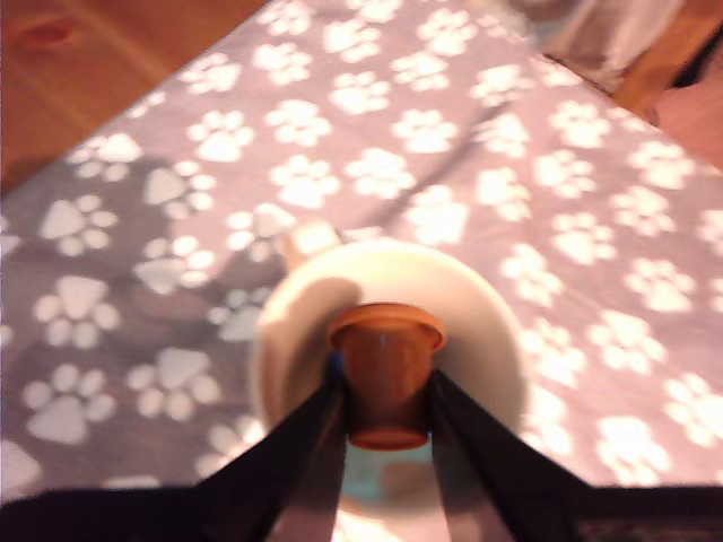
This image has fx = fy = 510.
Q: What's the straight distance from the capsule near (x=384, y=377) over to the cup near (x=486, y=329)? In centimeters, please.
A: 5.6 cm
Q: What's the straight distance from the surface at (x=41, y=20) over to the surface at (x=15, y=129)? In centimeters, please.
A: 8.2 cm
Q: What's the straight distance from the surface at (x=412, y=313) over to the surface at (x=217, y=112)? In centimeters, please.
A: 20.3 cm
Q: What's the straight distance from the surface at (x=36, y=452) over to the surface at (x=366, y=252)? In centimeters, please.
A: 14.8 cm
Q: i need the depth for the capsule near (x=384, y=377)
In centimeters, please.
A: 11.9 cm
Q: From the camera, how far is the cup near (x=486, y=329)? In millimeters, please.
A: 163 mm
